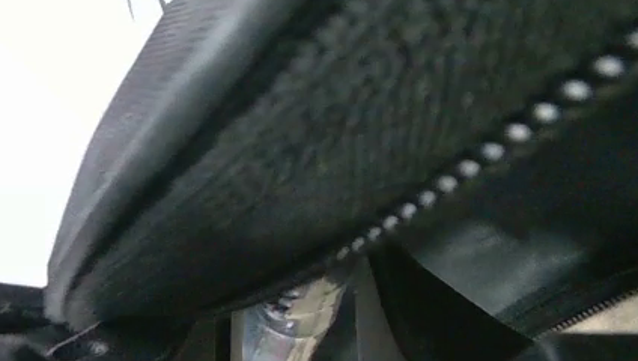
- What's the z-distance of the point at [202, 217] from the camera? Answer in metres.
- 0.075 m.
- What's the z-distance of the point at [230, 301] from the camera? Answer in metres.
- 0.090 m.
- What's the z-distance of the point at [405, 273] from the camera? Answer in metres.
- 0.104 m.
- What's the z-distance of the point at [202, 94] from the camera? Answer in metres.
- 0.063 m.
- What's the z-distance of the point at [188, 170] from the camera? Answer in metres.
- 0.070 m.
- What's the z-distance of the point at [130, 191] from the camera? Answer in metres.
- 0.073 m.
